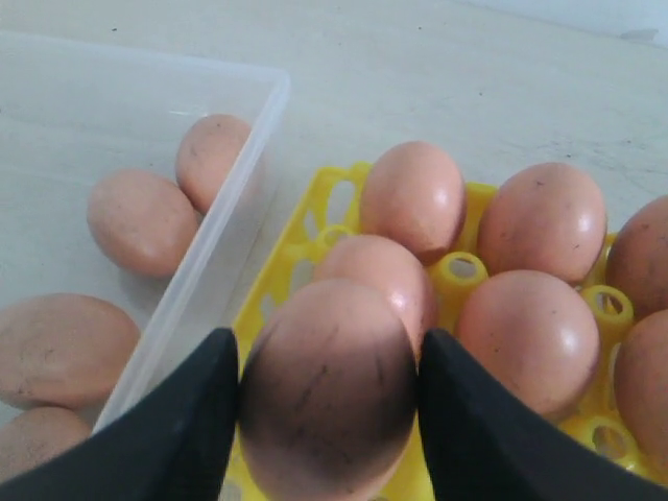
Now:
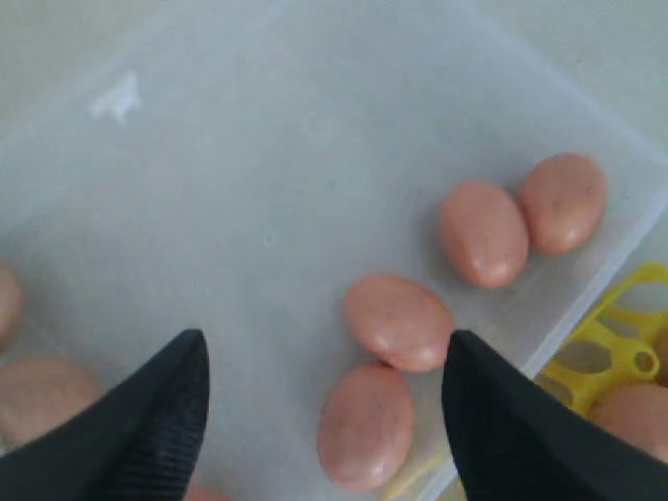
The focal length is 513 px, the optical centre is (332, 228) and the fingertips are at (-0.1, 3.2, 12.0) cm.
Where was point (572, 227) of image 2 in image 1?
[218, 163]
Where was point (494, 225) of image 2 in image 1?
[142, 202]
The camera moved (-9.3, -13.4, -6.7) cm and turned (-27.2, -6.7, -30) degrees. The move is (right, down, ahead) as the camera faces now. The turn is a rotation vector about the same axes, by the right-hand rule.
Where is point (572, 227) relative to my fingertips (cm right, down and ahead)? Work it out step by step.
Same point in image 1: (218, 163)
Lens distortion: small
With the camera's turn undone = (218, 163) rotated by (27.2, 6.7, 30) degrees = (389, -155)
Parallax in y = -155 - 227 = -382 px
Pixels from centre = -155 - 228 = -383 px
Depth = (focal length * move down - pixels from centre * move ahead) / parallax = (513 * (-13.4) - (-383) * (-6.7)) / (-382) = (-6874.2 - 2566.1) / (-382) = -9440.3 / (-382) = 24.7 cm
Right of the camera: about 11.4 cm
Down from the camera: about -0.1 cm
From the fingertips = (right, down, depth) - fingertips = (11.4, -0.1, 24.7) - (-0.1, 3.2, 12.0) = (11.5, -3.3, 12.7) cm
Between the fingers? no
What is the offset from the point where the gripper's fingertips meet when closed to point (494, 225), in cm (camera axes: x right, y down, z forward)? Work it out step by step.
Same point in image 1: (142, 202)
Lens distortion: small
With the camera's turn undone = (142, 202) rotated by (27.2, 6.7, 30) degrees = (290, -150)
Parallax in y = -150 - 225 = -375 px
Pixels from centre = -150 - 228 = -378 px
Depth = (focal length * move down - pixels from centre * move ahead) / parallax = (513 * (-13.4) - (-378) * (-6.7)) / (-375) = (-6874.2 - 2532.6) / (-375) = -9406.8 / (-375) = 25.1 cm
Right of the camera = (x - centre x) * depth / focal length = (494 - 332) * 25.1 / 513 = 7.9 cm
Down from the camera = (y - centre y) * depth / focal length = (225 - 228) * 25.1 / 513 = -0.1 cm
From the fingertips = (right, down, depth) - fingertips = (7.9, -0.1, 25.1) - (-0.1, 3.2, 12.0) = (8.0, -3.3, 13.1) cm
Between the fingers? no
